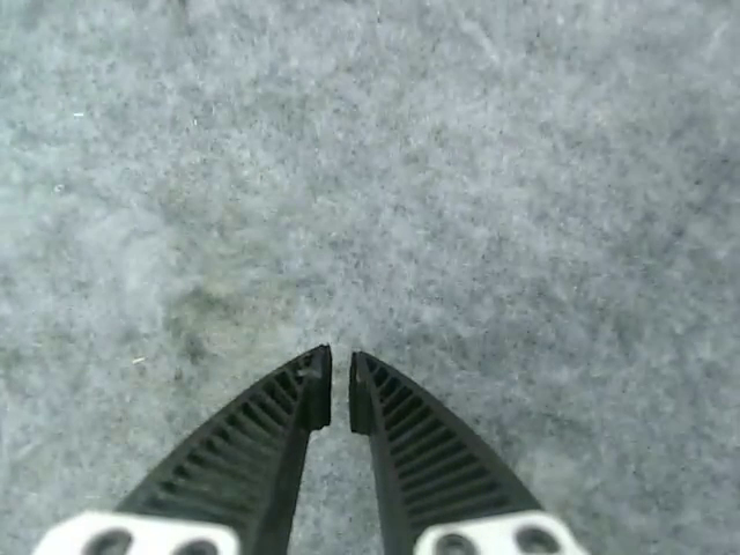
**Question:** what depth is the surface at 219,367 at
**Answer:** That's 5.6 inches.

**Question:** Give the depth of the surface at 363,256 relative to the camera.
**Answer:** Depth: 5.8 inches.

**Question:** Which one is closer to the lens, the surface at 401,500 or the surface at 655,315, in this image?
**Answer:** The surface at 401,500 is closest.

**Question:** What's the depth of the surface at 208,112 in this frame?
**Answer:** Maybe 6.0 inches.

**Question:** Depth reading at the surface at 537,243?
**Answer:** Estimated at 5.7 inches.

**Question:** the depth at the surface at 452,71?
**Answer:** Maybe 6.0 inches.

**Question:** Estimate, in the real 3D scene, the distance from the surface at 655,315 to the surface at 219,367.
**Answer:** About 4.7 inches.

